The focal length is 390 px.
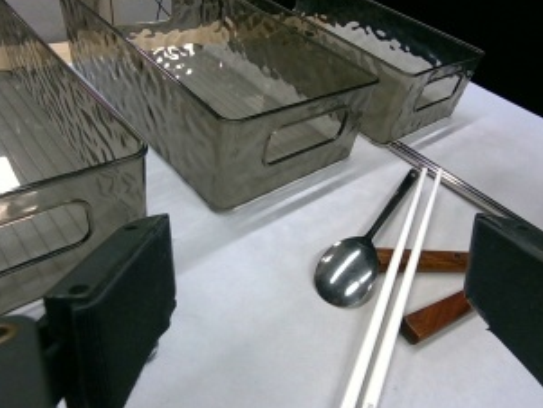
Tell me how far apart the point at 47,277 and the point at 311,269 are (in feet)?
0.49

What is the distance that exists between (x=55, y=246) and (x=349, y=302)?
0.587ft

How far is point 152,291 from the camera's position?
0.09 meters

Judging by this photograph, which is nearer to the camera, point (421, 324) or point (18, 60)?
point (421, 324)

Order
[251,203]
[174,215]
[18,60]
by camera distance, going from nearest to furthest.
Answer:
[174,215], [251,203], [18,60]

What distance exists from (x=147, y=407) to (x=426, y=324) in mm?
156

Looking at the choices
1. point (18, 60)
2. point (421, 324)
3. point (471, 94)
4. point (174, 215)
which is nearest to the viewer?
point (421, 324)

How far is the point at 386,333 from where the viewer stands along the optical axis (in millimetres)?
225

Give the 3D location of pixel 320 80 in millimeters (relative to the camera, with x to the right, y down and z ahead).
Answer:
(45, -112, 355)

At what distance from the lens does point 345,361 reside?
21.1 cm

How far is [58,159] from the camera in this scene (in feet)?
0.95

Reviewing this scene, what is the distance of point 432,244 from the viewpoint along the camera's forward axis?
0.29m

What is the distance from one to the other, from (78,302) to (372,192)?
0.29m

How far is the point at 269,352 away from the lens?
20.9 cm

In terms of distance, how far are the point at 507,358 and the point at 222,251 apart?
0.19 m

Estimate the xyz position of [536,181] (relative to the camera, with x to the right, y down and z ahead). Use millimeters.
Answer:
(269, -23, 382)

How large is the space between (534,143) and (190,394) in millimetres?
465

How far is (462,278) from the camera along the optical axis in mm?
269

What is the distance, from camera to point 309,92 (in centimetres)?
37.2

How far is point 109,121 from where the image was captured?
0.22m

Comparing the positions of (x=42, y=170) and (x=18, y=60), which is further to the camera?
(x=18, y=60)

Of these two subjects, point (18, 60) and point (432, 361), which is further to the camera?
point (18, 60)

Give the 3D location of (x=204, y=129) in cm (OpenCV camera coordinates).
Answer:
(-4.1, -4.7, 24.7)
